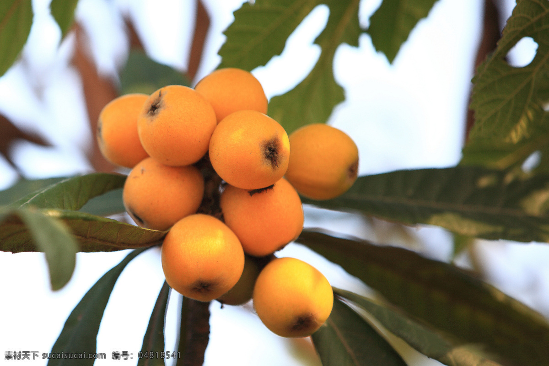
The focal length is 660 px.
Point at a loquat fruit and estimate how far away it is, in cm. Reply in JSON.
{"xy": [202, 257], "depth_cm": 26.1}
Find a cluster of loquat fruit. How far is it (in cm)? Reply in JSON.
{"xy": [238, 193], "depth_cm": 29.0}
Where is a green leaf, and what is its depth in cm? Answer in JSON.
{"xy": [72, 191], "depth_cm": 29.2}
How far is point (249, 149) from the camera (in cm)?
26.3
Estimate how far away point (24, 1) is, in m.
0.357
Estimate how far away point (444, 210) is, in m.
0.350
